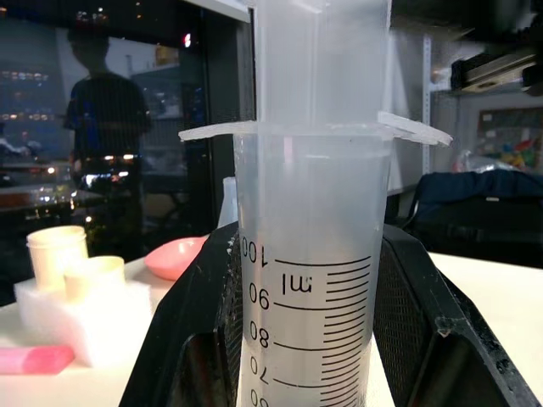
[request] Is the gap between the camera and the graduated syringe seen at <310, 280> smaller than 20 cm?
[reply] yep
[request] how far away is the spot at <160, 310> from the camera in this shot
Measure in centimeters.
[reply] 6.6 cm
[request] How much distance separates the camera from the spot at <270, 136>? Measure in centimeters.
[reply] 6.8 cm
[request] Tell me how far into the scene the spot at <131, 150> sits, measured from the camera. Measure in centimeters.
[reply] 100.0 cm
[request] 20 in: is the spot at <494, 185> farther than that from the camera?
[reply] yep
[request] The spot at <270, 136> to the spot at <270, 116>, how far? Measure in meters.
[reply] 0.006 m
